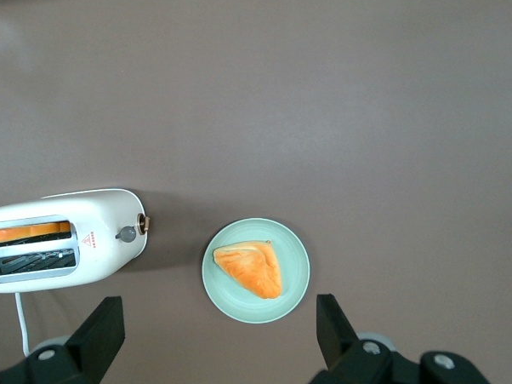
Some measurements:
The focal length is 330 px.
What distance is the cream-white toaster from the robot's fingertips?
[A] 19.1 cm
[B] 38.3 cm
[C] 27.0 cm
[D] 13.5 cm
[B]
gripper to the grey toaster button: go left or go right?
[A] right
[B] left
[B]
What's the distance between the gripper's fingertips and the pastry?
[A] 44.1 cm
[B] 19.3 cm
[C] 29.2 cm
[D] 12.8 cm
[A]
